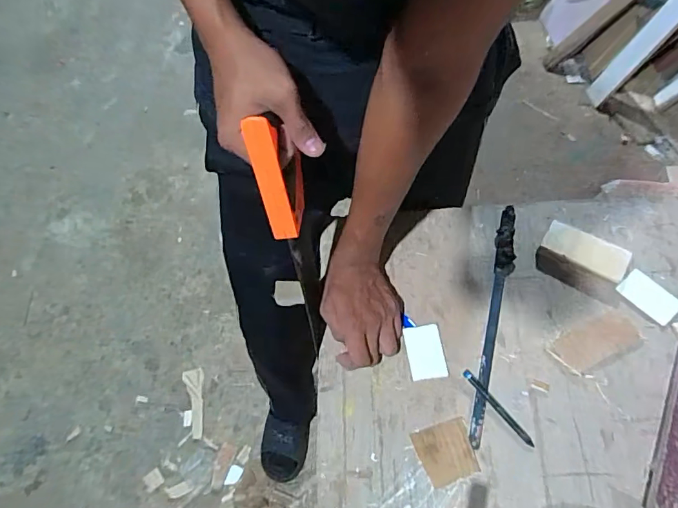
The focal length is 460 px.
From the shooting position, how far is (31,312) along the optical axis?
136.9 cm

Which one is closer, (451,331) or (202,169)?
(451,331)

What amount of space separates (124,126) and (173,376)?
1012 mm

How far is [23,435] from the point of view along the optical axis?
1192 mm

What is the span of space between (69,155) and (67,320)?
26.35 inches

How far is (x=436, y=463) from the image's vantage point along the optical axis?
0.487m

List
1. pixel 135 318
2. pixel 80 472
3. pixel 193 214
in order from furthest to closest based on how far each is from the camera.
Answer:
pixel 193 214, pixel 135 318, pixel 80 472

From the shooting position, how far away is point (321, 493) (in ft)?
1.587

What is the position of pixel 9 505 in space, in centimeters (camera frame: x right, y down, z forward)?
(-79.4, 60.8, 109.9)

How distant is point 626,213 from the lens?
61.0 centimetres

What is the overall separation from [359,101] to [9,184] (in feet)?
5.566

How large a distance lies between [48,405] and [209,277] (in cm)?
54.2

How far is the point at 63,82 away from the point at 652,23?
7.058 ft

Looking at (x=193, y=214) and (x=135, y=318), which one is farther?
(x=193, y=214)

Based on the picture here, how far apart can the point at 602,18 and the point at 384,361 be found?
5.429ft

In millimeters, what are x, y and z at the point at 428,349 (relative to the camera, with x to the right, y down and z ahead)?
(106, 113, 542)

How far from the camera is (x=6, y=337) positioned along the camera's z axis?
1336 mm

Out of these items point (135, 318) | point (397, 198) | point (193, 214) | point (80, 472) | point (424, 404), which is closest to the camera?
point (397, 198)

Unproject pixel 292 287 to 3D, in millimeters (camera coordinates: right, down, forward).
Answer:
(-60, 43, 586)

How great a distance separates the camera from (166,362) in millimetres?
1281

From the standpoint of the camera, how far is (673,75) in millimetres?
1534

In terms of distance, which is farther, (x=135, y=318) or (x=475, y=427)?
(x=135, y=318)

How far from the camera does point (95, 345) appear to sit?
1.308m
